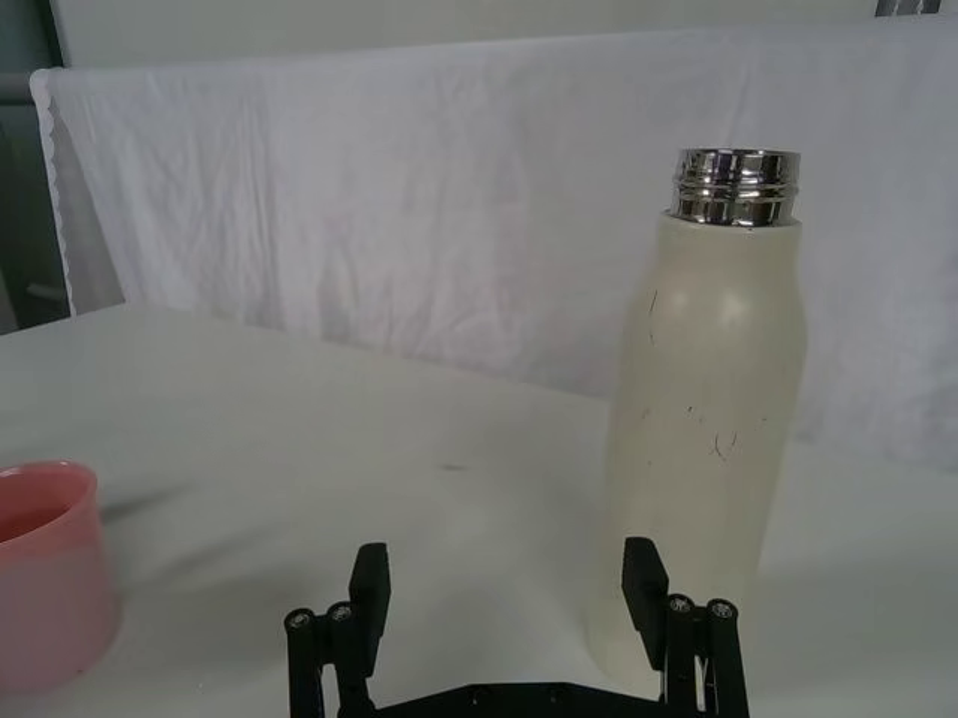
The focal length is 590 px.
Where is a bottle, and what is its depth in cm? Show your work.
Position in the image: (713, 343)
Edges: (614, 407), (785, 434)
Apparent size = √((785 − 614)² + (434 − 407)²) = 173 px
Actual size ≈ 6.2 cm
Distance from the camera = focal length × actual size ÷ apparent size = 590 × 6.2 ÷ 173 = 21.1 cm
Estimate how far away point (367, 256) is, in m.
0.686
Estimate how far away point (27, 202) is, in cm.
107.0
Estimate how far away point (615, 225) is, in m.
0.537
